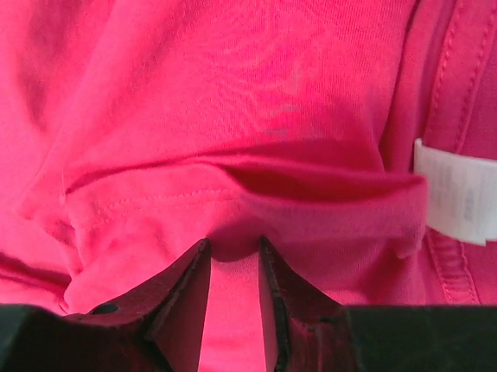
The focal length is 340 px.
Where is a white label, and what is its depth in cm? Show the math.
Pixel: (468, 186)
Edges: (445, 234), (466, 156)
Apparent size = sqrt((466 - 445)**2 + (234 - 156)**2) = 81 px
Real size ~ 2.3 cm
Distance from the camera = focal length * real size / apparent size = 340 * 2.3 / 81 = 9.7 cm
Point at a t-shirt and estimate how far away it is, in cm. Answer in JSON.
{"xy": [136, 129], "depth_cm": 12.5}
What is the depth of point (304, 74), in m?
0.099
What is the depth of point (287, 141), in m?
0.111
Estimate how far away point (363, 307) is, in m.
0.034
